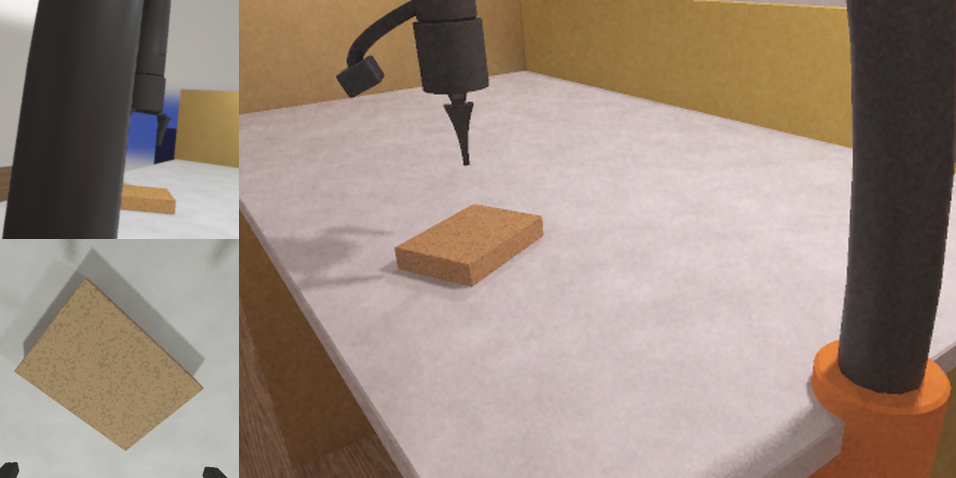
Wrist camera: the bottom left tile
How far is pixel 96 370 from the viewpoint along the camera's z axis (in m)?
0.171

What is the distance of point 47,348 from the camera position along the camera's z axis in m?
0.162

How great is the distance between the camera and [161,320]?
0.611 ft

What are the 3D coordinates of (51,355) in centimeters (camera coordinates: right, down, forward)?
(-5.6, -0.2, 16.5)

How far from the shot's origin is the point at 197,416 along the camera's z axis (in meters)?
0.223

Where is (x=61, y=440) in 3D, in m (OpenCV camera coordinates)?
(-0.067, 0.096, 0.226)

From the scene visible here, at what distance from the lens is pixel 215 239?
0.554 ft

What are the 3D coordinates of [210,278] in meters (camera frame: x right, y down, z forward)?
(0.072, -0.063, 0.178)

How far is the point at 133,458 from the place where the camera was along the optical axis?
0.240m

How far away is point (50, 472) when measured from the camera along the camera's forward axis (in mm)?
242

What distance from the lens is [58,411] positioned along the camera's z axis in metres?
0.212

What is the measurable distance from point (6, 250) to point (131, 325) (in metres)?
0.115

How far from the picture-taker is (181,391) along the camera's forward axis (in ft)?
0.600
